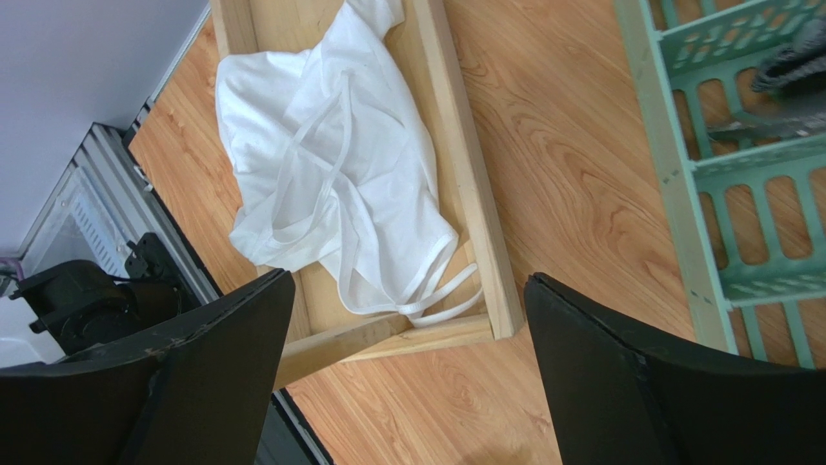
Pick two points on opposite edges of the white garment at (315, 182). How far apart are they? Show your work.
Real span ≈ 19.8 cm
Edge pixels: (243, 204), (433, 149)
Span in pixels = √((433 − 243)² + (204 − 149)²) = 198 px
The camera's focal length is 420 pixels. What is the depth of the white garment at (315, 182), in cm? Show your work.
Distance = focal length × real span ÷ span in pixels = 420 × 19.8 ÷ 198 = 42.0 cm
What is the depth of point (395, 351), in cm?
35.1
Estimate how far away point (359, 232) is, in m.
0.407
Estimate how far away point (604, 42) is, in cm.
33.7
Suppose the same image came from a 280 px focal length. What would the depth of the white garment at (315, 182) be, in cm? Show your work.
Distance = focal length × real span ÷ span in pixels = 280 × 19.8 ÷ 198 = 28.0 cm
